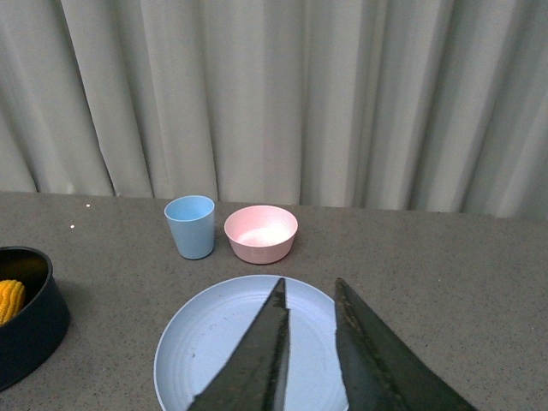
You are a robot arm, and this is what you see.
- z offset the point at (16, 164) from the point at (322, 296) (mm): 285
- camera depth of the point at (196, 373) (mm): 373
- camera-nearest of the point at (439, 290) and the point at (222, 223): point at (439, 290)
- depth to the point at (11, 141) (mm): 699
- Distance (the point at (439, 290), the point at (196, 373)) (mm): 351
- the point at (80, 390) depth from viewpoint (mm): 370
